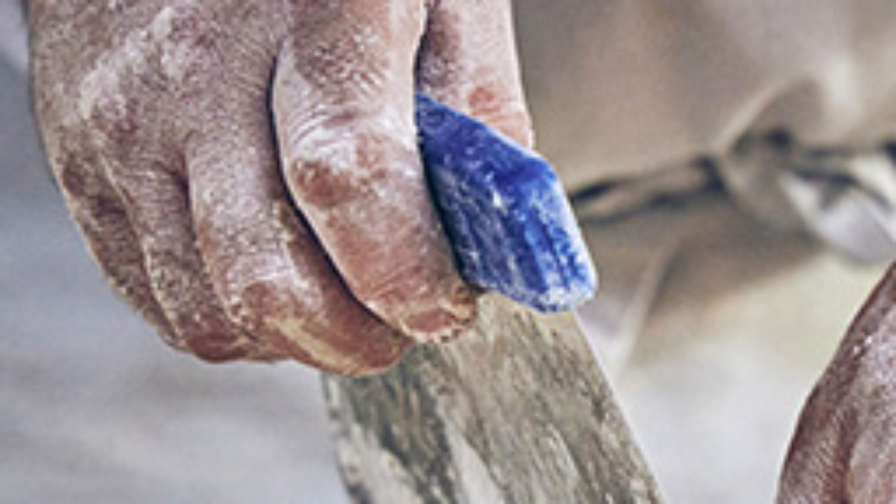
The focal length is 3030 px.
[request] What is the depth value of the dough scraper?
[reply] Its depth is about 51.9 centimetres.
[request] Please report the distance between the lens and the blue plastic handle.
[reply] I'd estimate 46.5 centimetres.
